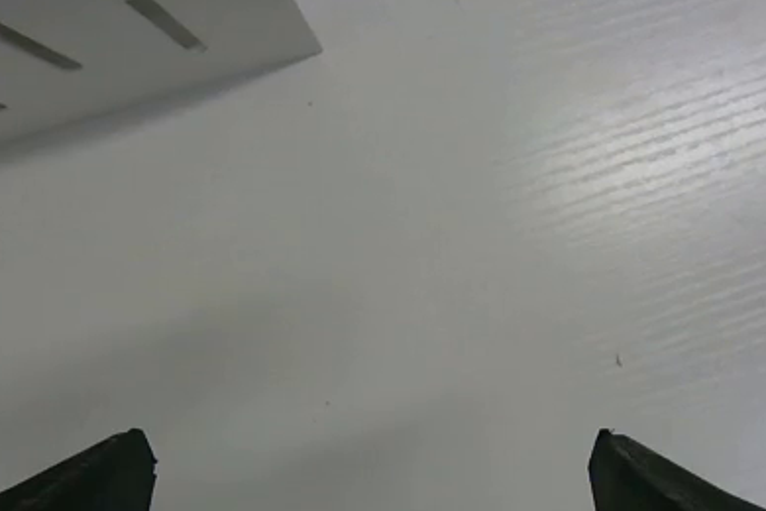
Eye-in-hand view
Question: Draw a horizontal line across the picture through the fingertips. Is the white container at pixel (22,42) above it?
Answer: Yes.

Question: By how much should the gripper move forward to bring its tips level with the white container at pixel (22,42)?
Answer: About 91 mm along the axis.

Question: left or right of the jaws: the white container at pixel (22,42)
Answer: Left, as far as I can tell.

